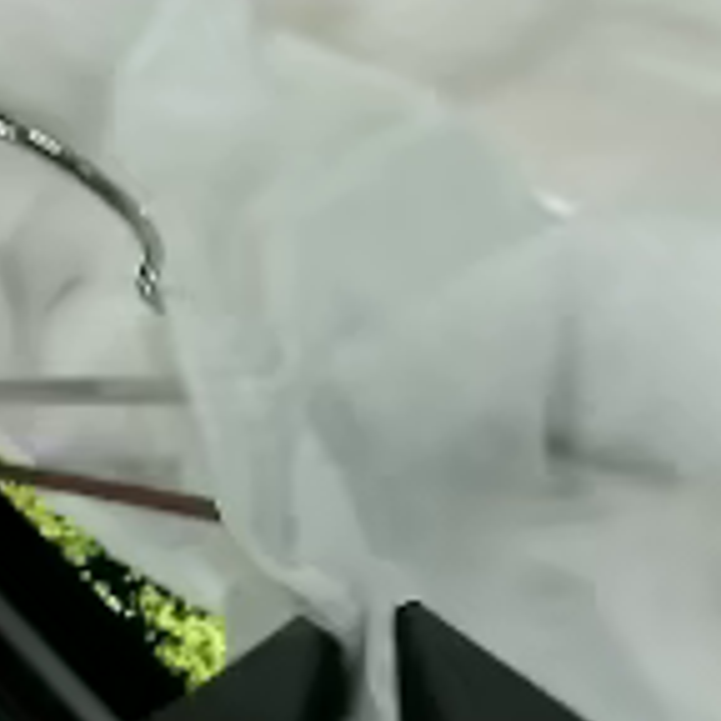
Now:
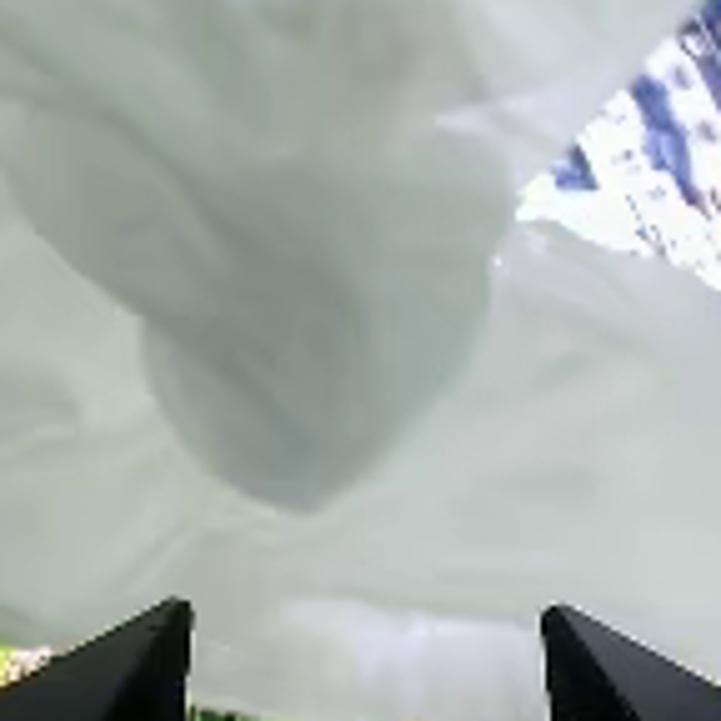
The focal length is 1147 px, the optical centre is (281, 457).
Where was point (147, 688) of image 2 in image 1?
on the gripper
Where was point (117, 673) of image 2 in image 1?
on the gripper
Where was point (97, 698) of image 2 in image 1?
on the gripper
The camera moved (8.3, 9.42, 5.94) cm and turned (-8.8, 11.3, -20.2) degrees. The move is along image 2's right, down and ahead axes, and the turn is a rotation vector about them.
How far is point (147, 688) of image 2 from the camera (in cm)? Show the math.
Same point in image 1: it moves with the camera, so can't triangulate
Depth by eye: about 14.9 cm
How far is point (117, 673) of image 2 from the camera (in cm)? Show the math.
Same point in image 1: it moves with the camera, so can't triangulate
Depth by eye: about 14.3 cm
